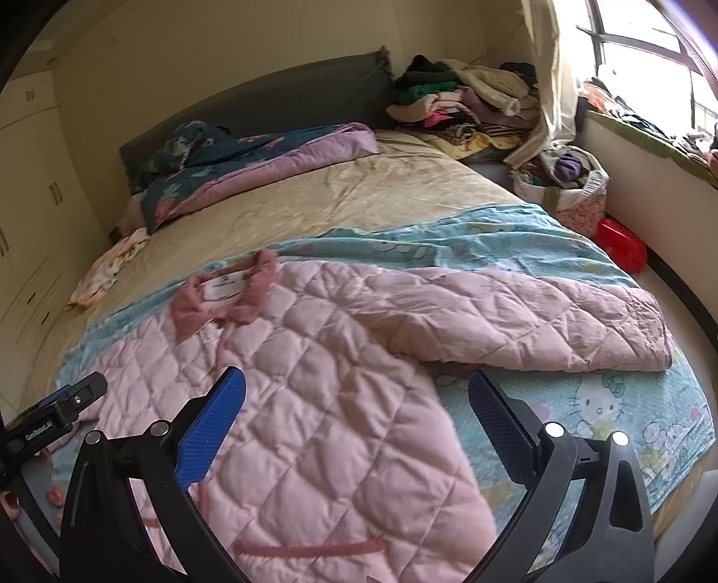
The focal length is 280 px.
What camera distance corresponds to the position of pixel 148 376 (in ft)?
1.101

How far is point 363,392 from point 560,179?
139.2 cm

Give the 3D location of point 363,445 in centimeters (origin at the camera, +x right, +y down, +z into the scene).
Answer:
(0.6, 13.6, 22.1)

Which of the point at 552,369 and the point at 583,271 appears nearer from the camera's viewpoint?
the point at 552,369

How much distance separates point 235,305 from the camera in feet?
1.399

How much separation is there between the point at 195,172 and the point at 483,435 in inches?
57.60

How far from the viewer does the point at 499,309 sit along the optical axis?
0.301 meters

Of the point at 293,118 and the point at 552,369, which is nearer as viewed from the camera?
the point at 552,369

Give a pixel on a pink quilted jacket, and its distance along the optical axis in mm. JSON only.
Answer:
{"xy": [323, 395], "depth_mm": 275}

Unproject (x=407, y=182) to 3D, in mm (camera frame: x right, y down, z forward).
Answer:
(151, -336, 773)

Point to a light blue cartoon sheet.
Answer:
(606, 413)

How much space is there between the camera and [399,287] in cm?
37.6

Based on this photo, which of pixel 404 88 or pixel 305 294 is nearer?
pixel 305 294

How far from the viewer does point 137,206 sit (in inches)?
43.30

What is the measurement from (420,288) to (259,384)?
236 millimetres

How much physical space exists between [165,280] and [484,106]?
1.682m

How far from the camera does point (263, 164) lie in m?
1.070

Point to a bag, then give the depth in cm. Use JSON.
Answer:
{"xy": [570, 184], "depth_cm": 96.3}

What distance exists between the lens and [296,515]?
0.176 meters

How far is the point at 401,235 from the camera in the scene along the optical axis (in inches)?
20.14
